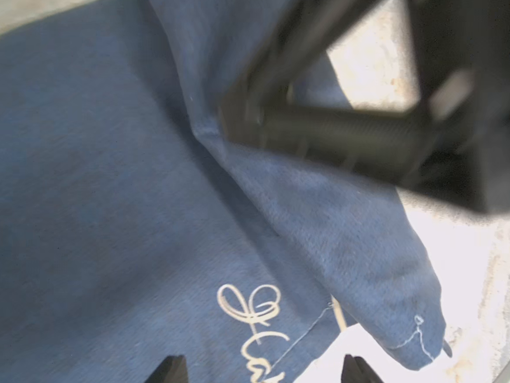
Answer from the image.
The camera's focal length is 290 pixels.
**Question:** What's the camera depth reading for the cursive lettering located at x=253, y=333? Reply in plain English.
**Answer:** 174 mm, roughly.

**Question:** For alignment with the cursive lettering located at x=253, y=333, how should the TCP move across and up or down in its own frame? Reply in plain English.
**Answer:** Move the gripper 10 mm to the left and 60 mm down.

